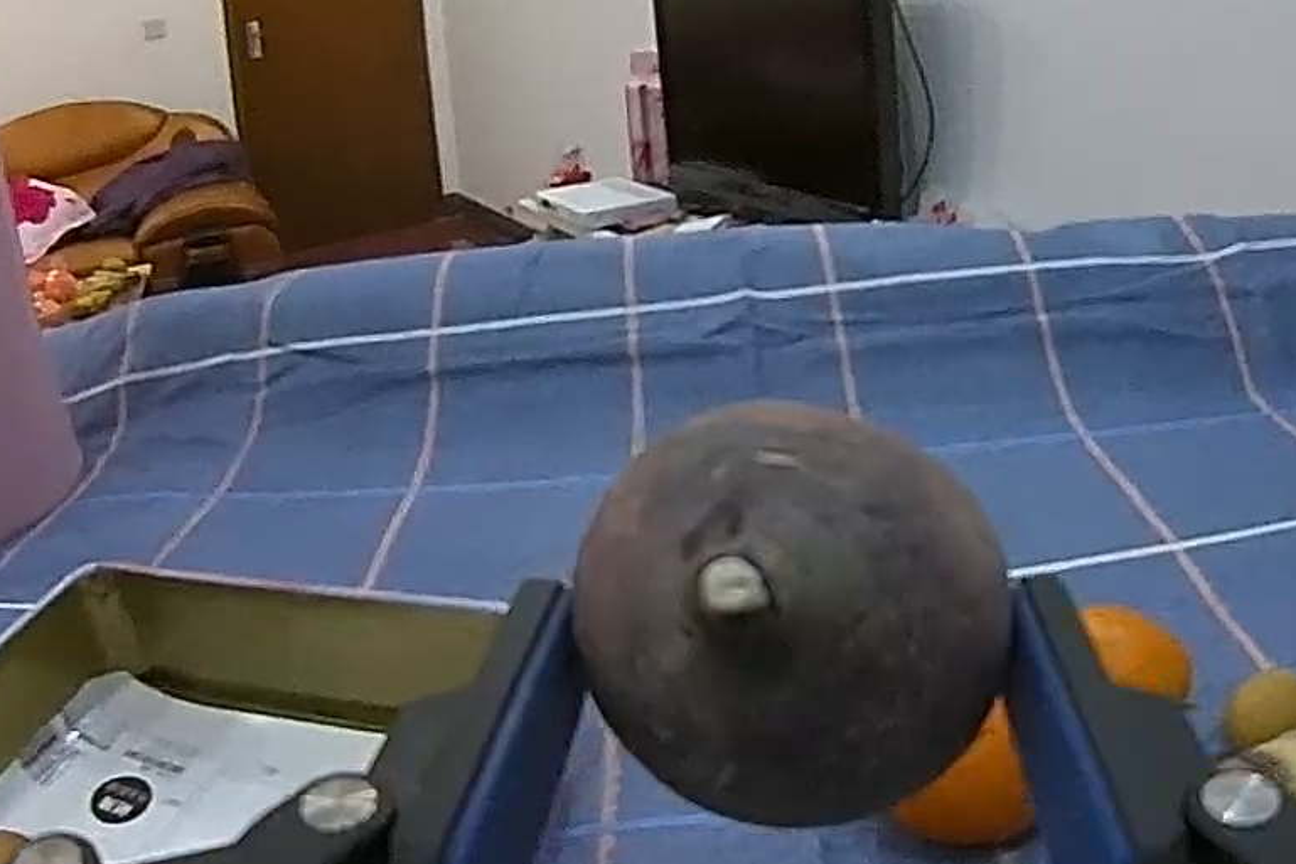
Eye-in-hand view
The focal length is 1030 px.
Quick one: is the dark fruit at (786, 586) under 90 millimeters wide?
Yes.
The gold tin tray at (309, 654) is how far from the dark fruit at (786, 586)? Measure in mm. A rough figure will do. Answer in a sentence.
The vector from the dark fruit at (786, 586) to the gold tin tray at (309, 654) has a length of 203 millimeters.
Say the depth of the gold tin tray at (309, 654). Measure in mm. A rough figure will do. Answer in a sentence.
From where the picture was taken, the gold tin tray at (309, 654) is about 242 millimeters away.
